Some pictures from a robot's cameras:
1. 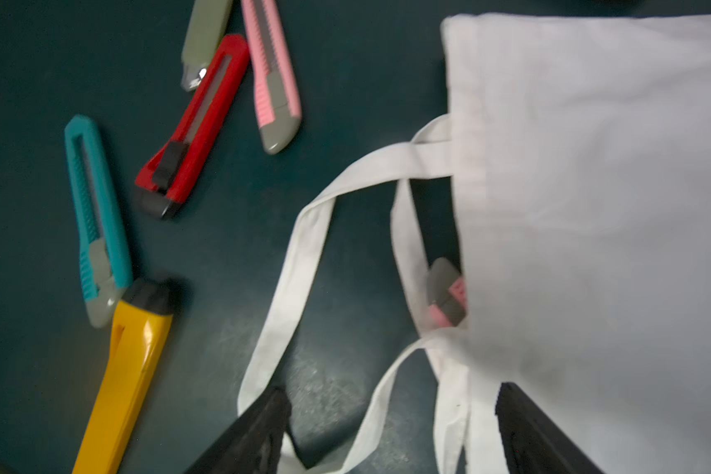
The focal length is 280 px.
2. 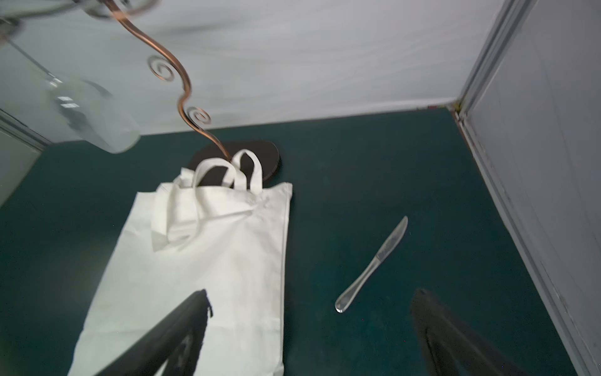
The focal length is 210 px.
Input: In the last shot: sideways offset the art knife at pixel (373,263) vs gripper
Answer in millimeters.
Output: right 113
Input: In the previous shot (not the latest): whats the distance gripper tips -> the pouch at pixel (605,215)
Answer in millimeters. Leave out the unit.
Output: 178
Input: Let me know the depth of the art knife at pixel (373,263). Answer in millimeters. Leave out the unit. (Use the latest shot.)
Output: 355
